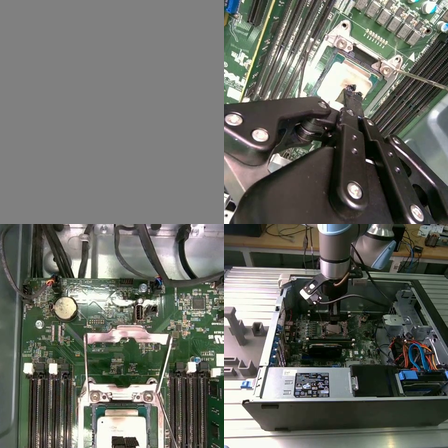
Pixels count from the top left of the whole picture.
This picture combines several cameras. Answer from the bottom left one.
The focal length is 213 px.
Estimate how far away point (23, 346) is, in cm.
19.2
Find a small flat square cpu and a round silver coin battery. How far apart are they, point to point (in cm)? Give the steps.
Small flat square cpu: at (122, 425), depth ~ 18.1 cm
Round silver coin battery: at (66, 308), depth ~ 18.9 cm
Offset in the image plane ~ 11.3 cm
Depth offset = 18.9 - 18.1 = 0.8 cm
Straight-line distance = sqrt(offset in the image plane**2 + depth offset**2) = sqrt(11.3**2 + 0.8**2) = 11.3 cm
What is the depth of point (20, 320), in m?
0.192
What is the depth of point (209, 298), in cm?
19.9
